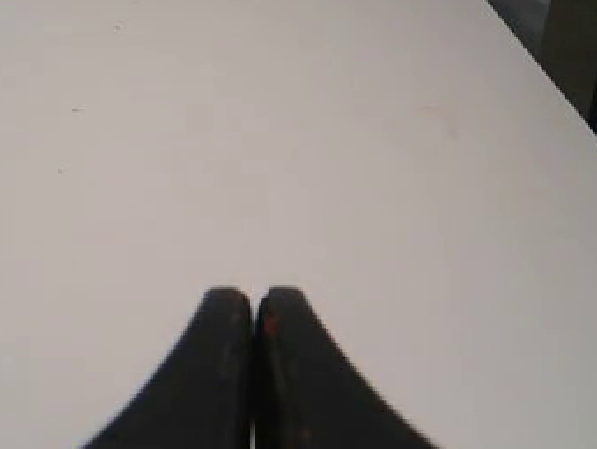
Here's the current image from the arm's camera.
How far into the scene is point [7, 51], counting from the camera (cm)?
54.6cm.
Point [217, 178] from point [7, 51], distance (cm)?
19.7cm.
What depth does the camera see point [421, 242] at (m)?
0.419m.
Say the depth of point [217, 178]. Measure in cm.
44.9cm.
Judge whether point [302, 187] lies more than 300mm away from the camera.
Yes.
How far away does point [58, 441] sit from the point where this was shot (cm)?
31.5cm.
